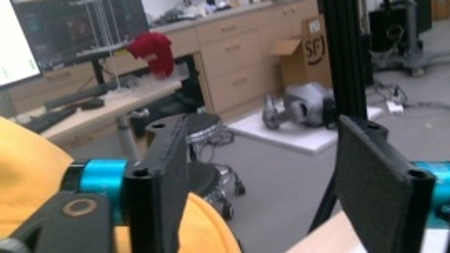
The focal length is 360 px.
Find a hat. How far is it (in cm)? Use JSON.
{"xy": [149, 49], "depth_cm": 148.3}
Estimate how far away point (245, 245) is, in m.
1.48
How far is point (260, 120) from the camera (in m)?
2.70
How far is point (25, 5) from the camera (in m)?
1.48
